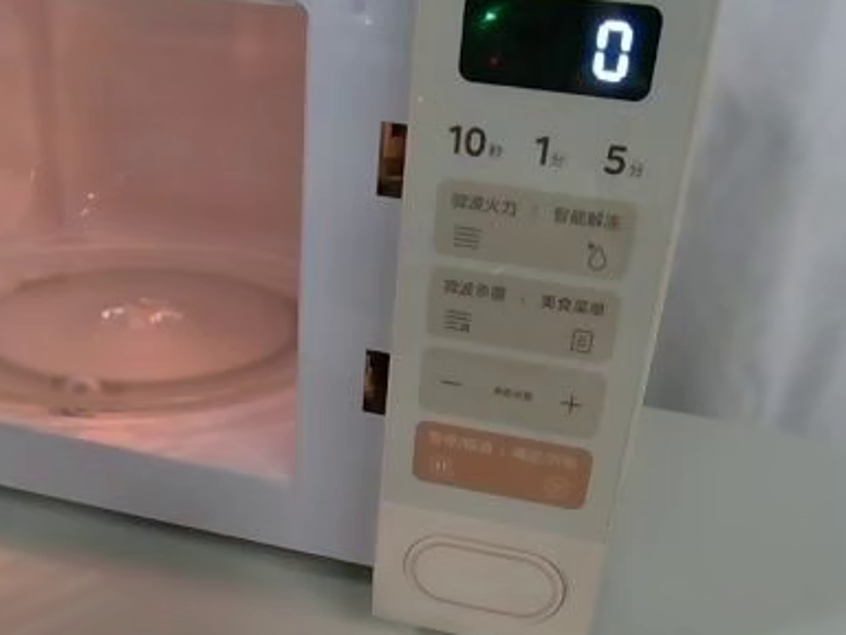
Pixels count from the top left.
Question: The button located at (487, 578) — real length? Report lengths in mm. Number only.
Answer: 57

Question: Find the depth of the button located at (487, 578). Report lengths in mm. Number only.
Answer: 310

